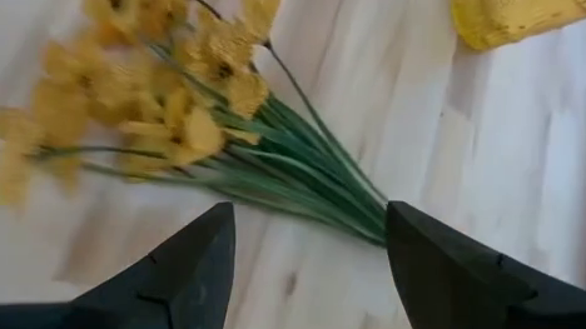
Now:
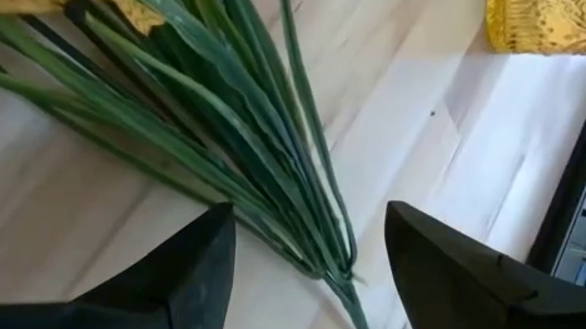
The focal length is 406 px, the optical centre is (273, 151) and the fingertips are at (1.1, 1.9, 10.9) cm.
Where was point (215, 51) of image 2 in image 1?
[282, 137]
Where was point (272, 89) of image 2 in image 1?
[317, 142]
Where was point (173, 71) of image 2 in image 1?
[266, 153]
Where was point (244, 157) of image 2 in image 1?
[314, 185]
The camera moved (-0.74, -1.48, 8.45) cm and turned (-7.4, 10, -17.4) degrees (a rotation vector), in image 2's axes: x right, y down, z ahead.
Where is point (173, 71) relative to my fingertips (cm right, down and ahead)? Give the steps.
Same point in image 1: (266, 153)
Lens distortion: small
Without the rotation = (266, 153) rotated by (7.4, -10, 17.4) degrees = (203, 87)
Shift in x = 203 - 173 = 30 px
Pixels from centre = 203 - 273 = -70 px
Depth = (focal length * move right - pixels from centre * move ahead) / shift = (406 * (-0.74) - (-70) * 8.45) / 30 = (-300.44 - (-591.5)) / 30 = 291.06 / 30 = 9.7 cm
Right of the camera = (x - centre x) * depth / focal length = (173 - 273) * 9.7 / 406 = -2.4 cm
Down from the camera = (y - centre y) * depth / focal length = (71 - 151) * 9.7 / 406 = -1.9 cm
Offset = (right, down, depth) - fingertips = (-2.4, -1.9, 9.7) - (1.1, 1.9, 10.9) = (-3.5, -3.8, -1.2) cm
Between the fingers? no
